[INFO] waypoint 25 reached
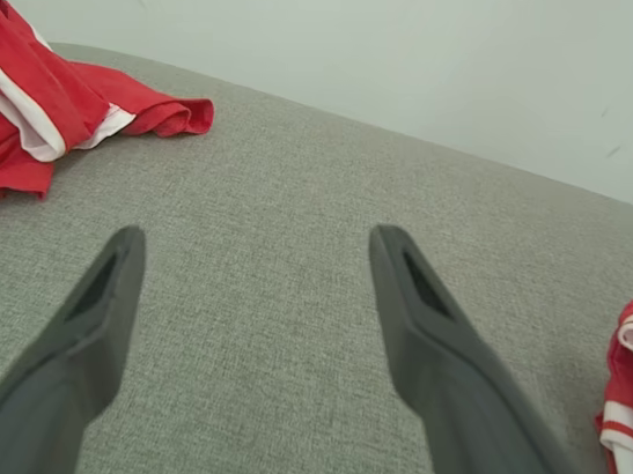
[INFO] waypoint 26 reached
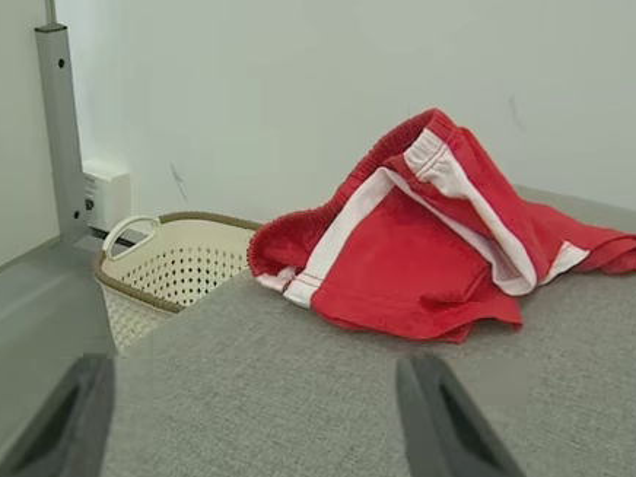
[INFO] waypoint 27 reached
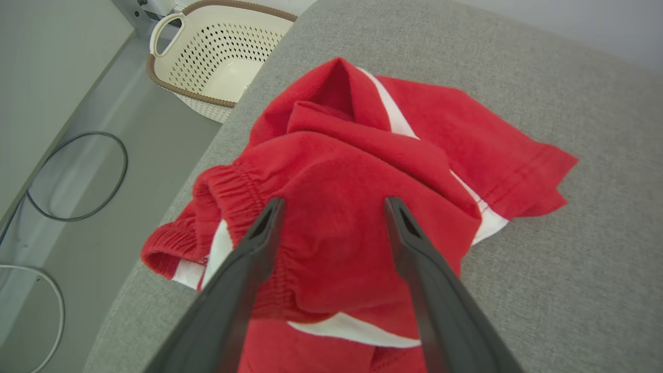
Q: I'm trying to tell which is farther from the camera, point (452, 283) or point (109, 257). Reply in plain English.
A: Between point (452, 283) and point (109, 257), the object deeper in the scene is point (109, 257).
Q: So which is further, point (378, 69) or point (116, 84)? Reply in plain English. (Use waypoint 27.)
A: Given point (378, 69) and point (116, 84), the farther one from the lens is point (116, 84).
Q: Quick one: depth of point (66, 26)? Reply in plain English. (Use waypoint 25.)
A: The z-distance from the camera to point (66, 26) is 23.3 in.
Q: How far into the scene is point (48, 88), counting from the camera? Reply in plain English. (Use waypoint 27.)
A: The scene depth at point (48, 88) is 18.1 in.
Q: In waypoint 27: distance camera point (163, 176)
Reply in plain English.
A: From the lens, point (163, 176) is about 21.3 in away.
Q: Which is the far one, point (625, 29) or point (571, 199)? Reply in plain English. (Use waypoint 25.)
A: Of point (625, 29) and point (571, 199), the more distant from the viewpoint is point (625, 29).
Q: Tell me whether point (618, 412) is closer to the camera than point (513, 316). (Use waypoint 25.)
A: Yes.
